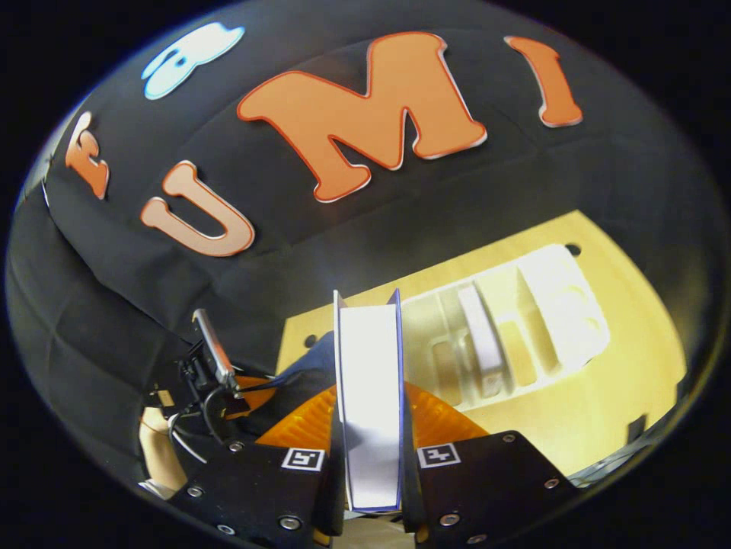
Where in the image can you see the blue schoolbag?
(318, 362)

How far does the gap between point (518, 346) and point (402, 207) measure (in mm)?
441

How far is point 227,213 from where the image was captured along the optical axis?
0.453 m

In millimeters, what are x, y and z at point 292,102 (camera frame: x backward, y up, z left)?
(-287, 312, 114)

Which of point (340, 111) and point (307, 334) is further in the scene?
point (307, 334)

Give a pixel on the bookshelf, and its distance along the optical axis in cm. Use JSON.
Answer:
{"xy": [557, 305], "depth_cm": 32.8}

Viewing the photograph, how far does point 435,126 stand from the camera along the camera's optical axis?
34.8cm

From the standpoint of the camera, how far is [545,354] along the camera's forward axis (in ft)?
1.215

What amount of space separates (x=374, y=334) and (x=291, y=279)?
1.986 ft

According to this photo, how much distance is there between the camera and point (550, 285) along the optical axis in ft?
1.151

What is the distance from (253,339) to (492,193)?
88.1cm

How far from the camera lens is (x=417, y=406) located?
103 mm

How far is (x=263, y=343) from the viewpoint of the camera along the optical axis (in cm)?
80.3

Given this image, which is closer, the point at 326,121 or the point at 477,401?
the point at 326,121

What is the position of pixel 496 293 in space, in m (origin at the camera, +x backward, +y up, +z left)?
(-0.450, -0.043, -0.268)

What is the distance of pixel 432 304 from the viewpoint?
0.463 meters

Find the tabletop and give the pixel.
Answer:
[634,381]

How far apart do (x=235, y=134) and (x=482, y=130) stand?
1.465 ft

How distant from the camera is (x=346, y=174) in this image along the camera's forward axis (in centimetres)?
42.6

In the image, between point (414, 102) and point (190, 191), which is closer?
point (414, 102)
